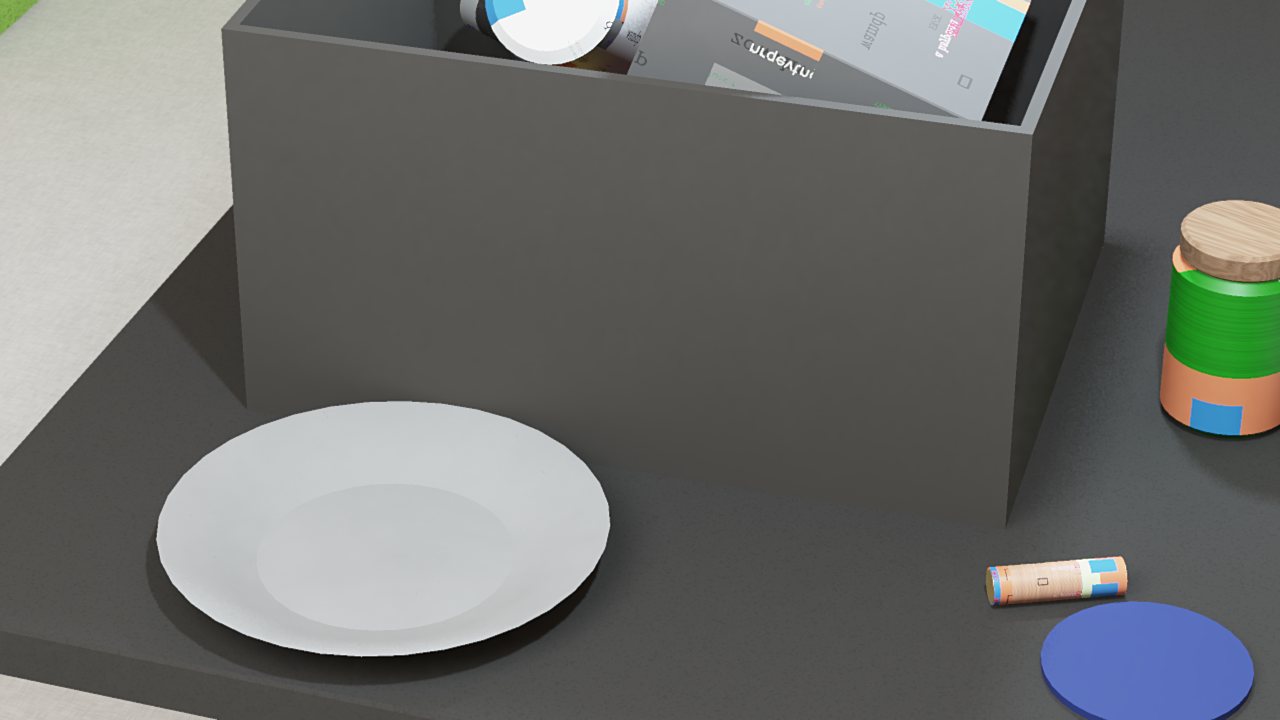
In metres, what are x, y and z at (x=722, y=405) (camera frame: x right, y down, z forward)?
(0.041, 0.023, 1.708)

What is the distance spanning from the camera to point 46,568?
1669 millimetres

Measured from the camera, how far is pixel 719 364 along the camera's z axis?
5.563 feet

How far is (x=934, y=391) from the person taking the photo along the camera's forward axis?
1.669 meters

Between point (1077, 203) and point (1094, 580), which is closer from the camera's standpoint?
point (1094, 580)

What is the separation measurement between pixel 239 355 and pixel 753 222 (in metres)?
0.334

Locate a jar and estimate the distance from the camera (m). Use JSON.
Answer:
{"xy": [1225, 321], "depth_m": 1.728}

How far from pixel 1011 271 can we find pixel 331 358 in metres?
0.362

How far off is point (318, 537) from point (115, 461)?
13.2cm

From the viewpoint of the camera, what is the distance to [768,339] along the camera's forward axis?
168.0cm

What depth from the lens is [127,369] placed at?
5.990 feet

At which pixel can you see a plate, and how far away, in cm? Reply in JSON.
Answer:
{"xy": [383, 528], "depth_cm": 169.2}

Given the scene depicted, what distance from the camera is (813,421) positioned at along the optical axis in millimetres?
1697

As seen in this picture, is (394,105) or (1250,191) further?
(1250,191)

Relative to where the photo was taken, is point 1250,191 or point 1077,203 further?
point 1250,191

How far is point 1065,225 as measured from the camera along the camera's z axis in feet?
5.765

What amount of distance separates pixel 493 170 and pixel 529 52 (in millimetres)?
78

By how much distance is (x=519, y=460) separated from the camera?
1.722m

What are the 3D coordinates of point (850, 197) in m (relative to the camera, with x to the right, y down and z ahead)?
(0.100, -0.077, 1.627)
